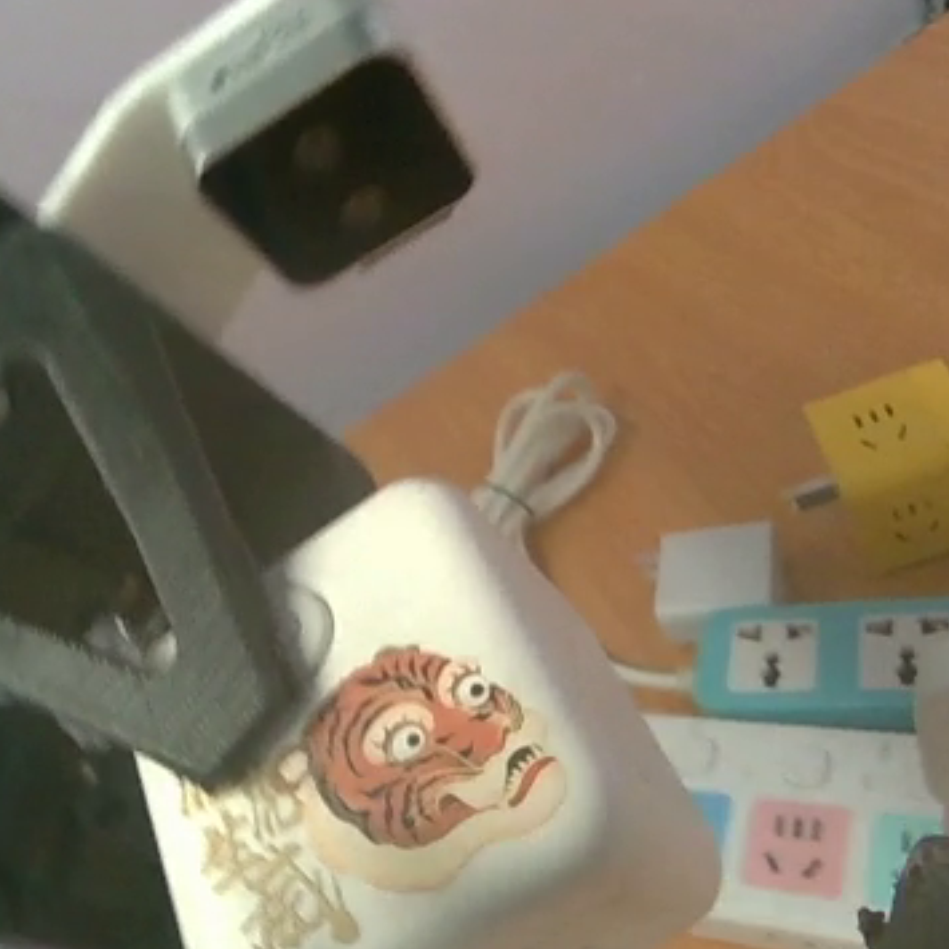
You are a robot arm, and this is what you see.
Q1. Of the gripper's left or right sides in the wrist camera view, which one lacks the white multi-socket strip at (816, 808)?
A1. left

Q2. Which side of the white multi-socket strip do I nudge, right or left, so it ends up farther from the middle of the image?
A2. left

